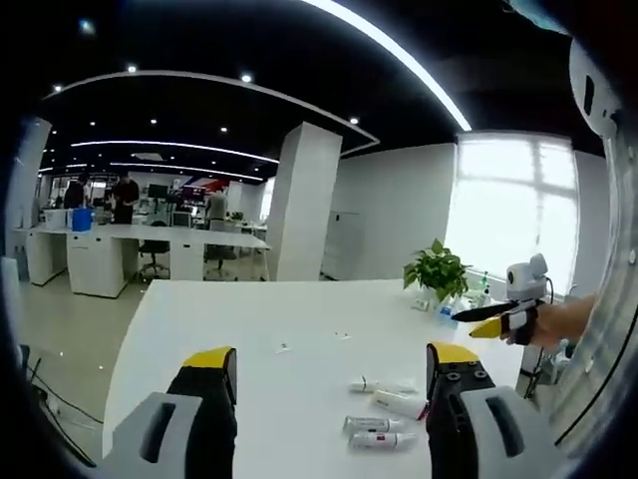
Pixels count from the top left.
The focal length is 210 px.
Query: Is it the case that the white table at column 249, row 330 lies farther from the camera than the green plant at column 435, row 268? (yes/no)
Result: no
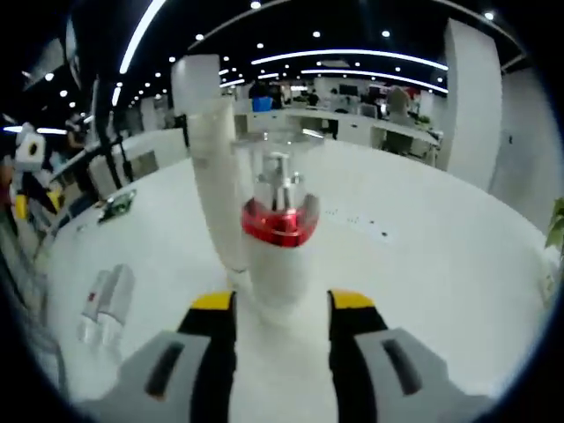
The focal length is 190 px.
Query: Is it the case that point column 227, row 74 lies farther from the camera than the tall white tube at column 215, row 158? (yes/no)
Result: yes
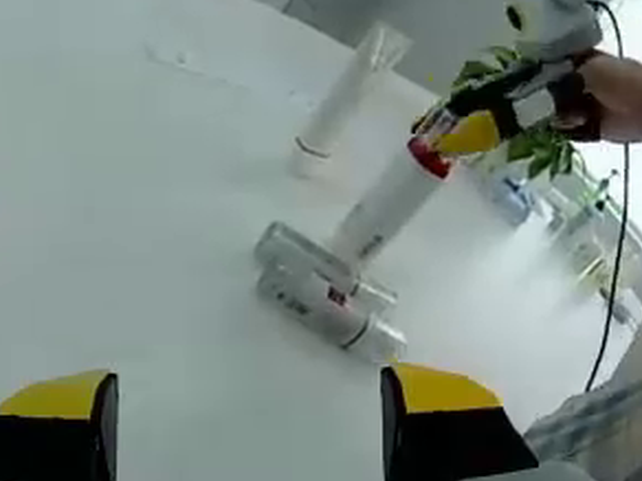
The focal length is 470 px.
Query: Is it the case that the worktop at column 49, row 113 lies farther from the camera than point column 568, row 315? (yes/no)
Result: no
